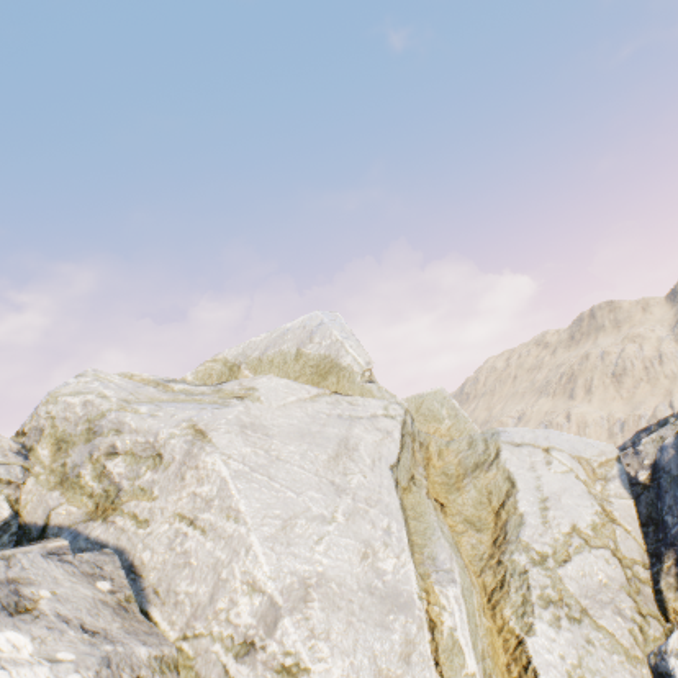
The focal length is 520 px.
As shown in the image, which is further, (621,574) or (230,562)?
(621,574)

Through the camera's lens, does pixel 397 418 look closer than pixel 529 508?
No

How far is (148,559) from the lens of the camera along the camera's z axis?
7.96 m

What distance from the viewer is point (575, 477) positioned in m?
10.8

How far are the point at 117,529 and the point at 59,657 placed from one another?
7.21ft

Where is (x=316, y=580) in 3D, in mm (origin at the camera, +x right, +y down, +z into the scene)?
(-211, 3043, 7162)

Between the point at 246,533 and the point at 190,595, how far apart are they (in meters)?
0.94

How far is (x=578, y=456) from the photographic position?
11.7m

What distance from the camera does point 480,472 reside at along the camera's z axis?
36.2ft

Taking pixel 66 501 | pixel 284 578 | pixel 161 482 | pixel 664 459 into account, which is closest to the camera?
pixel 284 578

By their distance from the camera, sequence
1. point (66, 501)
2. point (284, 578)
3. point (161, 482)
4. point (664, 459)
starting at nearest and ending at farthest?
point (284, 578), point (161, 482), point (66, 501), point (664, 459)

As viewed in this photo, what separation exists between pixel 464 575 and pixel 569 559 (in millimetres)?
2101

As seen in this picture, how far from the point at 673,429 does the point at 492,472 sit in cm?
434

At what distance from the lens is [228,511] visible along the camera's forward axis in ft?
25.7

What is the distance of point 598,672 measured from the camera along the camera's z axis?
7414 millimetres

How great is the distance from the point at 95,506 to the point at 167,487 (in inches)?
53.2

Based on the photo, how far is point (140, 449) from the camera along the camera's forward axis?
9.33 m

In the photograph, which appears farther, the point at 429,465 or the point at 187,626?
the point at 429,465

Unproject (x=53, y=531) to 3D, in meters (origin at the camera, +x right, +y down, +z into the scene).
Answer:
(-4.36, 2.94, 9.26)

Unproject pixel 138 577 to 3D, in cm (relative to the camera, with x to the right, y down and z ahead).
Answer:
(-260, 314, 786)

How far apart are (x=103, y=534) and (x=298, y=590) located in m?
3.35

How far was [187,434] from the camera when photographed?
910cm

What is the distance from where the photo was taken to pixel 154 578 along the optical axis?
7733mm
